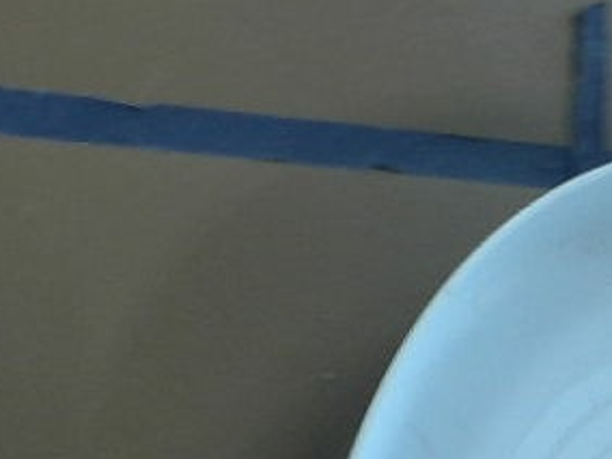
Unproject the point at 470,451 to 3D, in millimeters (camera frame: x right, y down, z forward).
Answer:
(30, 40, 188)

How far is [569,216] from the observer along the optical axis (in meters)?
0.193

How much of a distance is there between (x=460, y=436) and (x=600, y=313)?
38 millimetres

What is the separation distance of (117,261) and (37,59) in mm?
45

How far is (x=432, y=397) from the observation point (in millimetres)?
185

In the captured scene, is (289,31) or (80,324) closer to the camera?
(80,324)

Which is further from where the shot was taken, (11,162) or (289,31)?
(289,31)

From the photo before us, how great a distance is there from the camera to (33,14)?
0.200m

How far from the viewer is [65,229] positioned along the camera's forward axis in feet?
0.636

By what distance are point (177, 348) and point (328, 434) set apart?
0.034m

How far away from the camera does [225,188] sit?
0.204 m

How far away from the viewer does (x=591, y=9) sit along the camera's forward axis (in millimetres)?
234

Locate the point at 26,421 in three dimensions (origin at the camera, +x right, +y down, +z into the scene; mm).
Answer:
(-52, 35, 186)

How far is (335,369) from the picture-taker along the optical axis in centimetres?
20.2

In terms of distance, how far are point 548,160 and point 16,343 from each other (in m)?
0.120

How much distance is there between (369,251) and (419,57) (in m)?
0.046

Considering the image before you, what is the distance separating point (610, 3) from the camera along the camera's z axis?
0.237 m

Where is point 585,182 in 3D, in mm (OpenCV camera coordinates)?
(52, -9, 190)

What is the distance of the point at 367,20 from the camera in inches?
8.63

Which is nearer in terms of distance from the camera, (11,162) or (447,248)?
(11,162)
